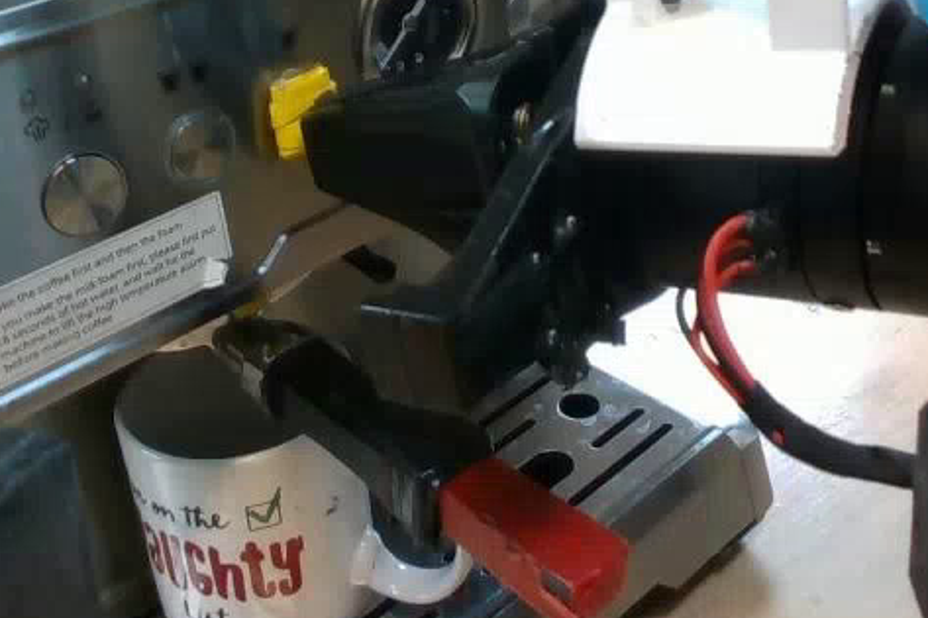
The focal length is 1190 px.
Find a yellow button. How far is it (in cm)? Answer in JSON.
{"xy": [295, 106], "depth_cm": 30.0}
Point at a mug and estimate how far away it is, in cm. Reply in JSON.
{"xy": [230, 546], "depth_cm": 39.6}
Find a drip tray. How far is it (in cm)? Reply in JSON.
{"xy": [660, 448], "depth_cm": 50.8}
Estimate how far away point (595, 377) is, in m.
0.55
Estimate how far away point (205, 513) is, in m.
0.39
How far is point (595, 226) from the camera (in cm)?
23.8
